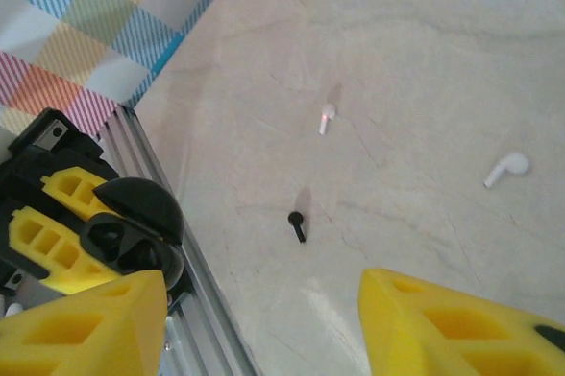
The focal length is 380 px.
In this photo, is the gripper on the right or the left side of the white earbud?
Left
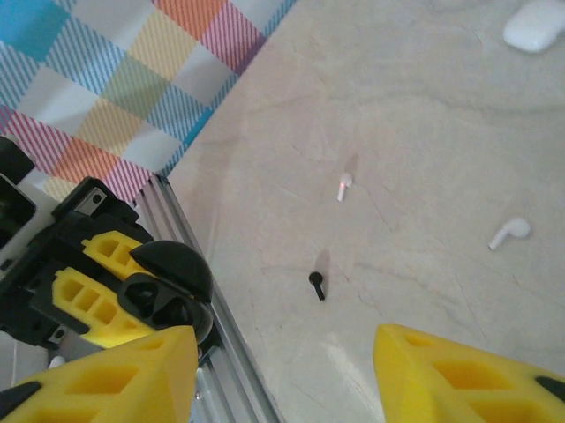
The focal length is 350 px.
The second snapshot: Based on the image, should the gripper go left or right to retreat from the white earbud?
Left
